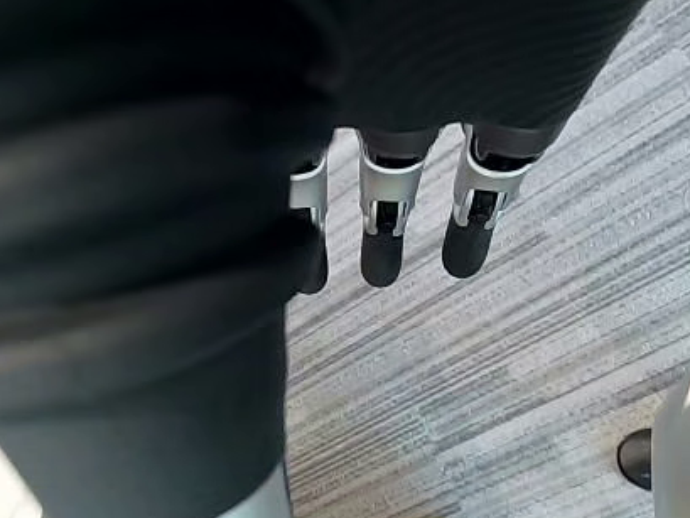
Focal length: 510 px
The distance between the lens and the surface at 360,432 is 64.3cm.
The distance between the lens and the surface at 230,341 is 5.8cm.
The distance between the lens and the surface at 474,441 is 57.8cm.
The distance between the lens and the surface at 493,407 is 58.1cm.
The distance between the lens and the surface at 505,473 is 55.3cm.
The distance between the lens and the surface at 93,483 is 5.6cm.
